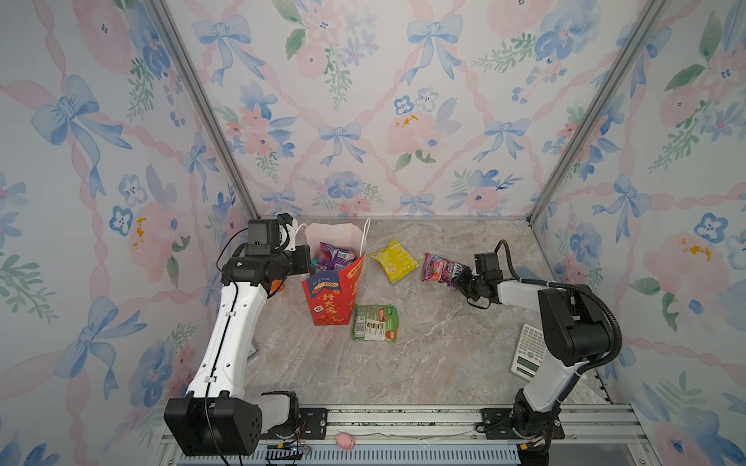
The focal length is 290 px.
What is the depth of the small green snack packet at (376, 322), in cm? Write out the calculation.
Edge pixels: (352, 322), (400, 322)
Actual size ≈ 15.1 cm
Size in the image = 400 - 352 = 48 px
Distance from the camera = focal length * actual size / size in the image = 290 * 15.1 / 48 = 91.2 cm
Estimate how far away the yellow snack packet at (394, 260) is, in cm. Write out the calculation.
Edge pixels: (383, 269), (406, 250)
Actual size ≈ 11.3 cm
Size in the image = sqrt((406 - 383)^2 + (269 - 250)^2) = 30 px
Distance from the camera = focal length * actual size / size in the image = 290 * 11.3 / 30 = 109.2 cm
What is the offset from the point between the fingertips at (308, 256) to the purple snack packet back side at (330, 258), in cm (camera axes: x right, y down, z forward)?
4.6, 0.8, 8.5
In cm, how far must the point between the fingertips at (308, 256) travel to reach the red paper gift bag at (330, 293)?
12.2
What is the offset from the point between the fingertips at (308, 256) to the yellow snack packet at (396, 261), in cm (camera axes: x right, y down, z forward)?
25.5, 2.7, 27.6
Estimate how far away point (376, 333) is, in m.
0.907
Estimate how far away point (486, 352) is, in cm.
87.8
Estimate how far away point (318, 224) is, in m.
0.845
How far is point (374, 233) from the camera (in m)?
1.188
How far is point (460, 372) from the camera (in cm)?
84.1
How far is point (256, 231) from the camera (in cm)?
56.4
